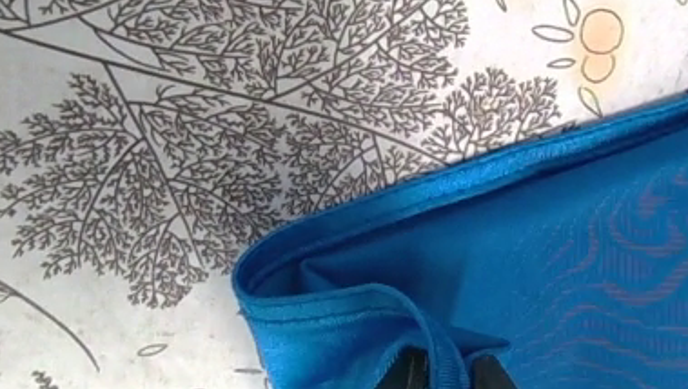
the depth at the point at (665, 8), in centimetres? About 16.9 centimetres
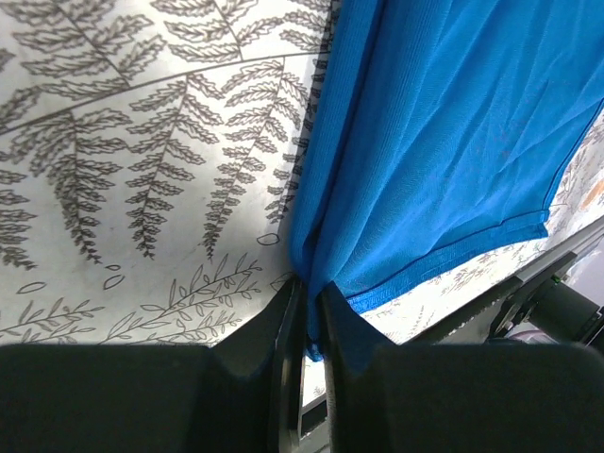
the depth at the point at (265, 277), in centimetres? About 13.8 centimetres
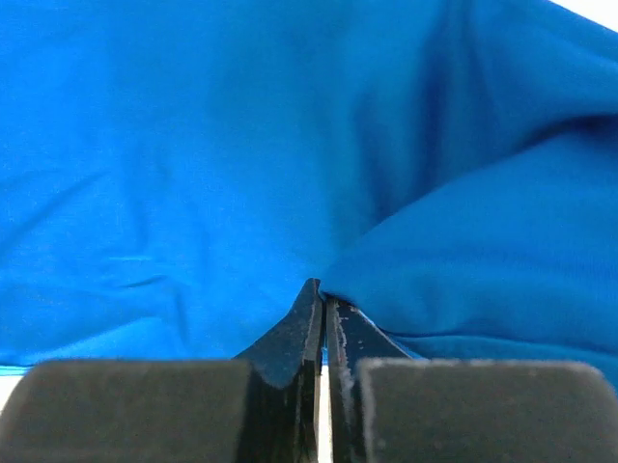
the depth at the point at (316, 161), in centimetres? About 18.4 centimetres
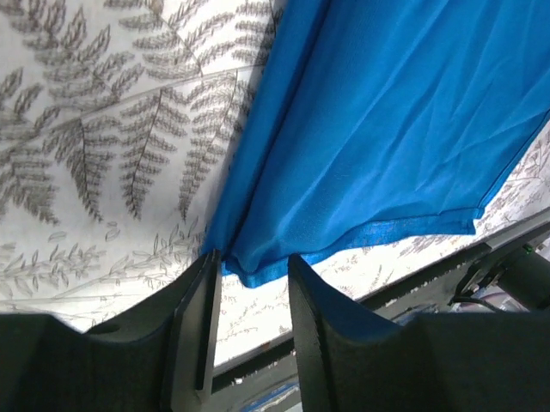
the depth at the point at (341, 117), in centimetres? About 13.8 centimetres
